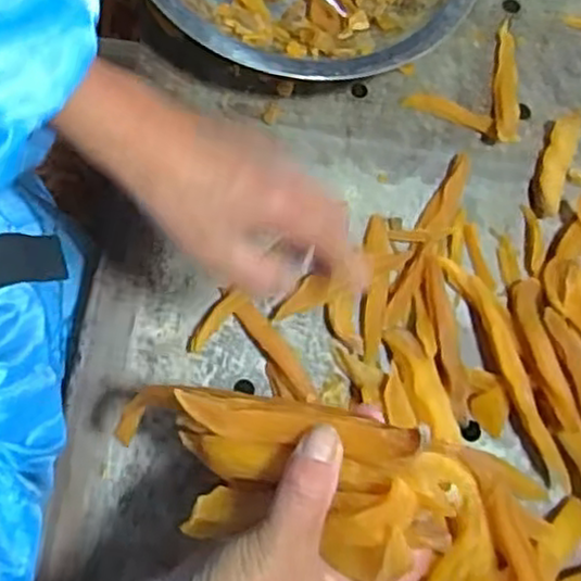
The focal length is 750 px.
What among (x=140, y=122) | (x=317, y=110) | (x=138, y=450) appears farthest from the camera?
(x=317, y=110)

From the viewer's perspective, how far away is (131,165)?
1.121ft

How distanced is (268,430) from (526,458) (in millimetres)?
274

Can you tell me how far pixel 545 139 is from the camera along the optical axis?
0.597 m

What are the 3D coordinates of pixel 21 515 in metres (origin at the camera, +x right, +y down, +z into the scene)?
(-0.137, 0.110, 0.399)

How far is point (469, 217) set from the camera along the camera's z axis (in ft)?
1.917

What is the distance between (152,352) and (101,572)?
0.137 meters

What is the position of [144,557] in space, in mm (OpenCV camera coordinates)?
(-95, 164, 515)

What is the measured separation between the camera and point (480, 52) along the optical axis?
60.8 centimetres

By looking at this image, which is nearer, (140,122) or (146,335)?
(140,122)

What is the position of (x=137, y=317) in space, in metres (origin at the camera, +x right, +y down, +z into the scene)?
(-0.109, 0.016, 0.538)

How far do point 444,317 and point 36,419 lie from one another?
11.12 inches

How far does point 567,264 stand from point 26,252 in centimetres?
36.4

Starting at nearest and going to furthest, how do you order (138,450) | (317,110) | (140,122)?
(140,122) < (138,450) < (317,110)

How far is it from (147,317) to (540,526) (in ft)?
0.929

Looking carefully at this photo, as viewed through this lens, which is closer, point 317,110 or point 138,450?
point 138,450

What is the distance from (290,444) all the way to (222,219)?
10.2 cm

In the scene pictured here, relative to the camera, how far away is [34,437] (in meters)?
0.409

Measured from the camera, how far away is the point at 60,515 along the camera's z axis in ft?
1.649

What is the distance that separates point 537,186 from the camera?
58.4 centimetres

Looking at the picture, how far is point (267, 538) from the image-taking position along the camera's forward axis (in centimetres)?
32.2

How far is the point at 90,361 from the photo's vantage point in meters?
0.525
